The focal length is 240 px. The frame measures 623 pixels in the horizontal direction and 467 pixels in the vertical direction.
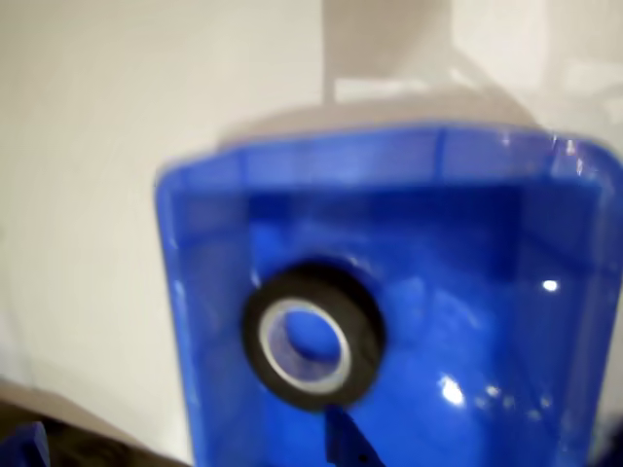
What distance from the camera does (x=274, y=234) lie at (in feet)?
0.567

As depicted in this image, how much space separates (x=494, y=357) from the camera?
0.152 metres

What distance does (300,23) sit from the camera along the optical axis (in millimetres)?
141

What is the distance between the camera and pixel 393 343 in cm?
16.9

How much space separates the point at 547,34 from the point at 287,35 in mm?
132

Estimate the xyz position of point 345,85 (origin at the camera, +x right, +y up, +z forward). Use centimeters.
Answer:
(2.4, 8.8, 14.2)

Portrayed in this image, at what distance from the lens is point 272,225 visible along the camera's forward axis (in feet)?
0.561

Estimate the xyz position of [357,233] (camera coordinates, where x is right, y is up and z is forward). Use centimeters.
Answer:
(3.5, 0.0, 15.7)

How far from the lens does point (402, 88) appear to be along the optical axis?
133mm

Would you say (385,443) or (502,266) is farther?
(385,443)

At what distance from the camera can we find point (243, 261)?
0.561 ft

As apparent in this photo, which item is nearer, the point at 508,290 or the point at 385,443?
the point at 508,290

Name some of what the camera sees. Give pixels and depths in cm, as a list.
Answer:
- roll [314,336]: 18.5 cm
- bin floor [468,332]: 15.2 cm

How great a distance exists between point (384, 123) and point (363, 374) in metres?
0.160

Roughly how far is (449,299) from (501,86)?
0.120 m

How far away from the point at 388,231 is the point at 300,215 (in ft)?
0.193

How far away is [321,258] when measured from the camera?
0.168 m
